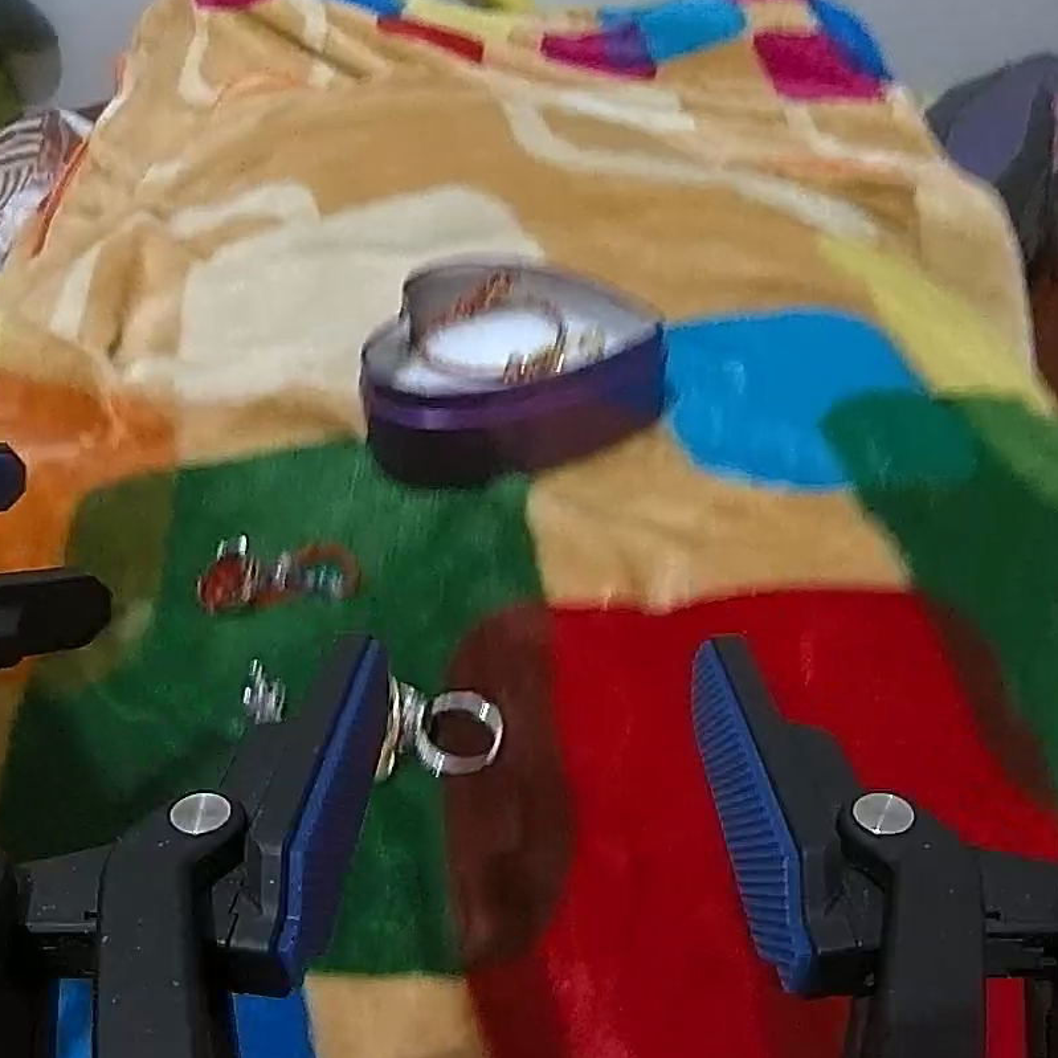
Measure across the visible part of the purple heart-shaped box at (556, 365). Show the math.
Real size ≈ 9.8 cm
Endpoints: (361, 378), (666, 359)
Size in the image = √((666 − 361)² + (378 − 359)²) = 306 px
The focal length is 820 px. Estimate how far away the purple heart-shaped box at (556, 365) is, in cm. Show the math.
Depth = focal length × real size / size in the image = 820 × 9.8 / 306 = 26.3 cm
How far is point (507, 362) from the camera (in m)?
0.272
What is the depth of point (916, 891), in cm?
6.2
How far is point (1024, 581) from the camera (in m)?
0.215
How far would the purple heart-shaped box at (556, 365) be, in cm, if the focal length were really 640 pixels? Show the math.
Depth = focal length × real size / size in the image = 640 × 9.8 / 306 = 20.5 cm
